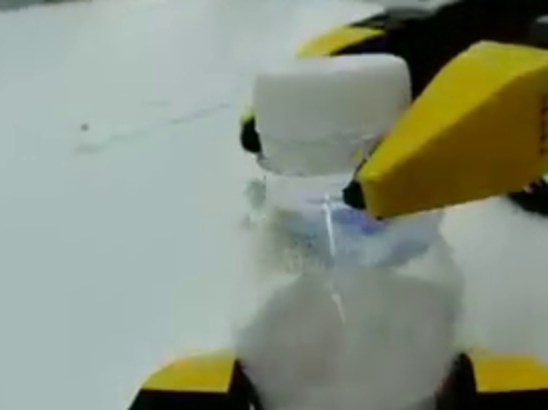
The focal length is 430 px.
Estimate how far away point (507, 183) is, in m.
0.09
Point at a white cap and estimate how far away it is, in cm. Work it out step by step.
Pixel: (323, 109)
Endpoints: (257, 121), (404, 108)
Size in pixels = √((404 − 257)² + (121 − 108)²) = 148 px
Actual size ≈ 2.9 cm
Depth = focal length × actual size / size in pixels = 430 × 2.9 / 148 = 8.4 cm
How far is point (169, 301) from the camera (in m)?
0.23
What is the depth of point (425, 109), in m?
0.08
